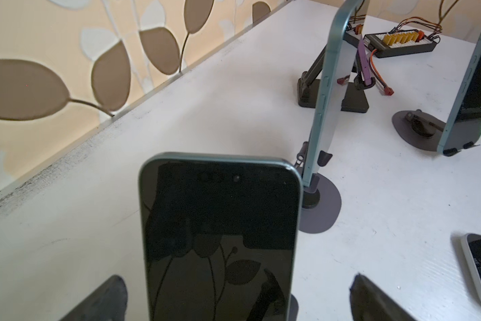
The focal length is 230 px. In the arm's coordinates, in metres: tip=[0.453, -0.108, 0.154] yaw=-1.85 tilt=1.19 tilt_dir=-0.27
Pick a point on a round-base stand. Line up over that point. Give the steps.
Round-base stand: pixel (319, 216)
Going straight down, the gripper lands at: (239, 302)
Error right in the picture: about 0.092 m
Error up in the picture: about 0.104 m
Picture right, in the arm's axes = (cos(yaw), sin(yaw)) = (cos(-1.85), sin(-1.85)) = (-0.276, -0.961)
Picture up, in the arm's axes = (-sin(yaw), cos(yaw)) = (0.961, -0.276)
Move = error right * picture right + error up * picture up = 0.092 * (-0.276, -0.961) + 0.104 * (0.961, -0.276) = (0.075, -0.117) m
Goal = tip + move = (0.453, -0.108) + (0.075, -0.117) = (0.528, -0.225) m
Length of the move = sqrt(0.075^2 + (-0.117)^2) = 0.139 m
Lined up already (within 0.02 m)? 0.139 >= 0.02, so no
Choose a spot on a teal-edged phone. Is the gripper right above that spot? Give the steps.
Teal-edged phone: pixel (340, 50)
Going straight down, the gripper lands at: (239, 302)
Error right in the picture: about 0.058 m
Error up in the picture: about 0.101 m
Picture right, in the arm's axes = (cos(yaw), sin(yaw)) = (cos(-1.85), sin(-1.85)) = (-0.276, -0.961)
Picture up, in the arm's axes = (-sin(yaw), cos(yaw)) = (0.961, -0.276)
Move = error right * picture right + error up * picture up = 0.058 * (-0.276, -0.961) + 0.101 * (0.961, -0.276) = (0.081, -0.084) m
Goal = tip + move = (0.453, -0.108) + (0.081, -0.084) = (0.534, -0.192) m
Length of the move = sqrt(0.081^2 + (-0.084)^2) = 0.117 m
Lined up (within 0.02 m)? 0.117 >= 0.02, so no
